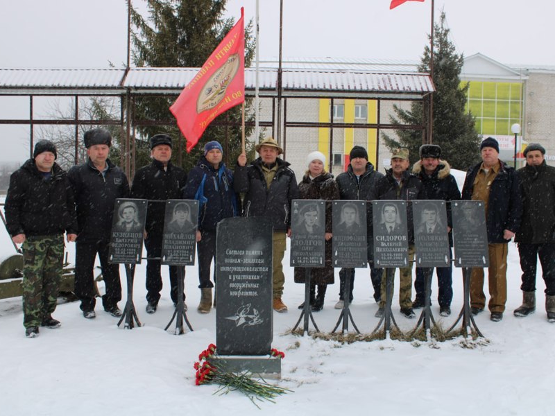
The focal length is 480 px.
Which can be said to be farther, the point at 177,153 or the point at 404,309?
the point at 177,153

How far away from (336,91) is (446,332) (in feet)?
13.8

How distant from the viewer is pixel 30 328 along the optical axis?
4769 millimetres

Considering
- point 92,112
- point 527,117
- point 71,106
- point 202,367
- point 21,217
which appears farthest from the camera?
point 527,117

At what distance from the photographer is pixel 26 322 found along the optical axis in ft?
15.8

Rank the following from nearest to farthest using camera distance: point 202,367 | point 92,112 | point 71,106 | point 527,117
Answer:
point 202,367, point 92,112, point 71,106, point 527,117

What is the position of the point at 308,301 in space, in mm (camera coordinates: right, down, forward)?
(329, 991, 5040)

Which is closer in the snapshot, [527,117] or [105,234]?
[105,234]

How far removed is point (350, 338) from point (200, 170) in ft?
8.23

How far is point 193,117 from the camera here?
5.60 metres

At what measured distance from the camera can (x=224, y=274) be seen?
414 cm

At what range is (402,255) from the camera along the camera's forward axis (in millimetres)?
4938

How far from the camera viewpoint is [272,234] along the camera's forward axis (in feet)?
13.5

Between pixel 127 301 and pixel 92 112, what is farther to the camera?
pixel 92 112

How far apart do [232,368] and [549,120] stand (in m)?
37.0

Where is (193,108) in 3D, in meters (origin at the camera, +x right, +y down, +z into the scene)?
(-0.99, -1.17, 5.61)

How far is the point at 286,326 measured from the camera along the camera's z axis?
5265mm

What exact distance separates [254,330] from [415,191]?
2.60 metres

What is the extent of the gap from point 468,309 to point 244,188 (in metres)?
2.81

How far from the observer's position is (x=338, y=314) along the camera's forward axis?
18.7ft

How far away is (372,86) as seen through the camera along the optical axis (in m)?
7.49

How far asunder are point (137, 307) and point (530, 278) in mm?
4739

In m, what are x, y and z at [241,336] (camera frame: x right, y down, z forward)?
(-0.31, 1.10, 4.08)
